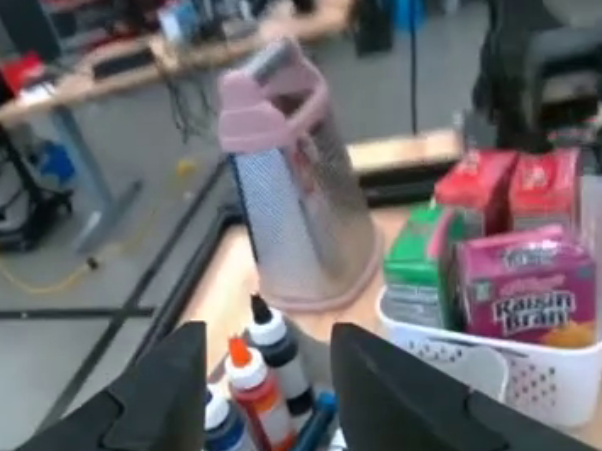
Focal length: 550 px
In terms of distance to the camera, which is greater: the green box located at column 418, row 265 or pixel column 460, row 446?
The green box located at column 418, row 265
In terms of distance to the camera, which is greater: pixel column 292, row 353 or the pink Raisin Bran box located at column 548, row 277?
Pixel column 292, row 353
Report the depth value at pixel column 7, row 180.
~286.0 cm
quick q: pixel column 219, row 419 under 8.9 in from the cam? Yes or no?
No
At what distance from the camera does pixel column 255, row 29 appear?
~204.8 cm
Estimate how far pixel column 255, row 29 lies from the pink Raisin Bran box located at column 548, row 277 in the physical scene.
~187.2 cm
